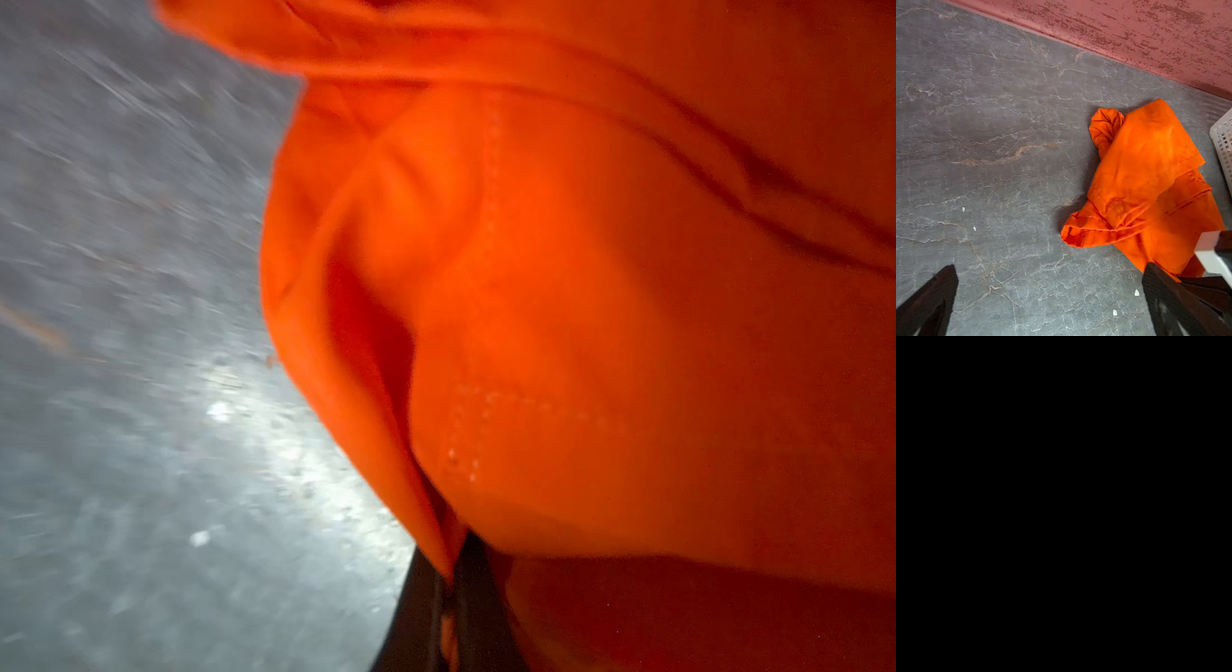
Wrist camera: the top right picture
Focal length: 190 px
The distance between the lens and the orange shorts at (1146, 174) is 11.7 in.
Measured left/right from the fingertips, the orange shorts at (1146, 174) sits 6.1 in right.
